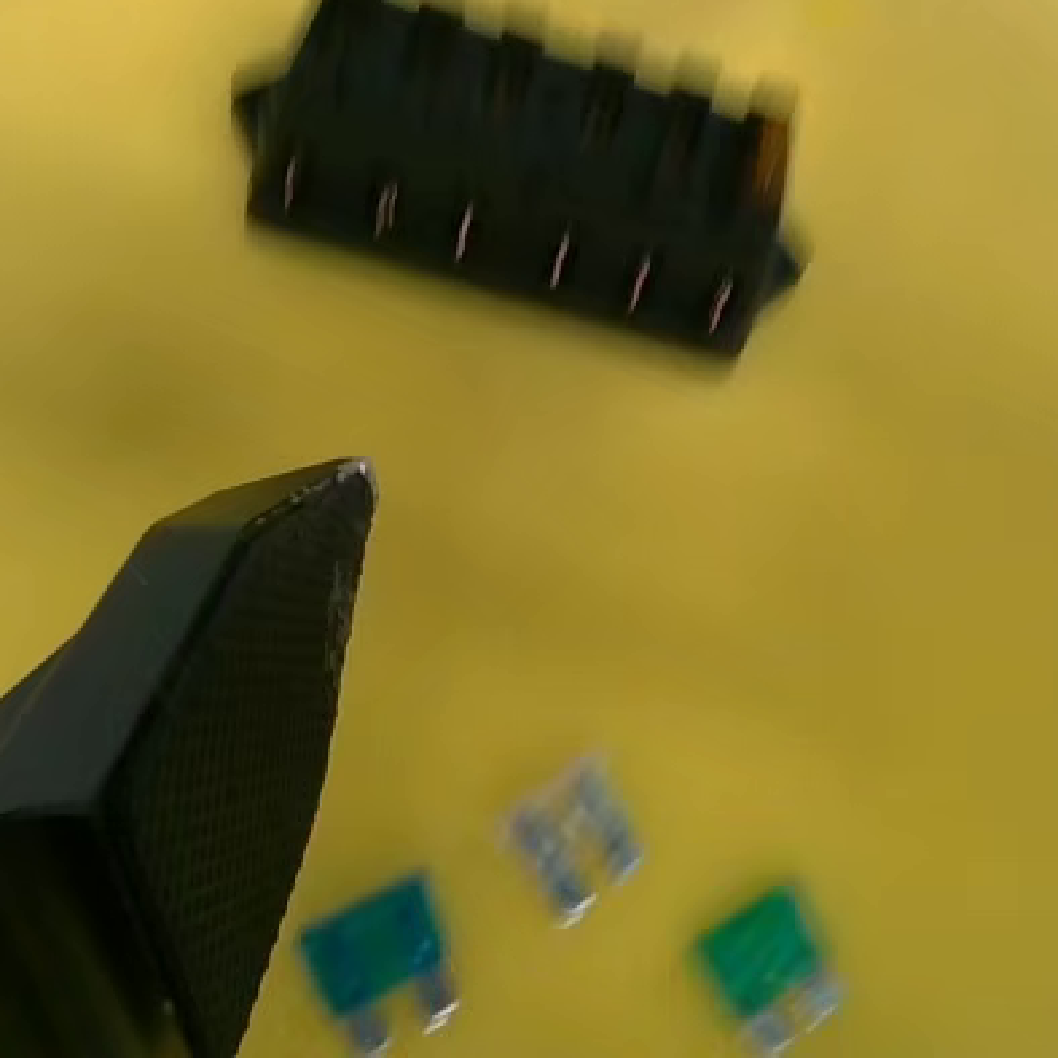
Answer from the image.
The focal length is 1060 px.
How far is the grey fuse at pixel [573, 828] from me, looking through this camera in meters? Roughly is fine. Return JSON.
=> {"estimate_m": 0.15}
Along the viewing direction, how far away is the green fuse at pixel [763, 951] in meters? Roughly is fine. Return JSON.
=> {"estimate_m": 0.15}
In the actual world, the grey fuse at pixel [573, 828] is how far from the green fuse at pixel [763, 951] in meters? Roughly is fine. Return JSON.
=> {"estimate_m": 0.03}
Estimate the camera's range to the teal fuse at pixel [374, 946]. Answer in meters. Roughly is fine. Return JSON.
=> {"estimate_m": 0.14}
